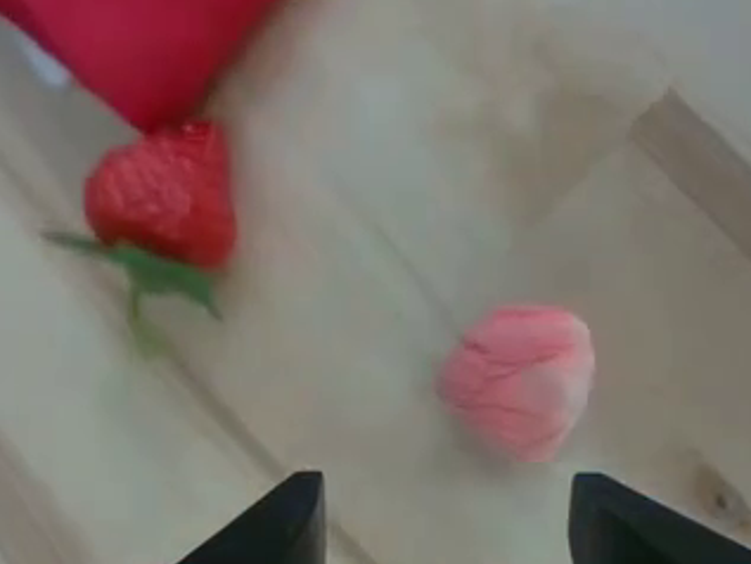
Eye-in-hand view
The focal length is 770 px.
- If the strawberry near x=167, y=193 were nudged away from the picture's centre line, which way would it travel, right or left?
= left
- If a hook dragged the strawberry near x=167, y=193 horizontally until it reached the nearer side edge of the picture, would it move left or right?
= left
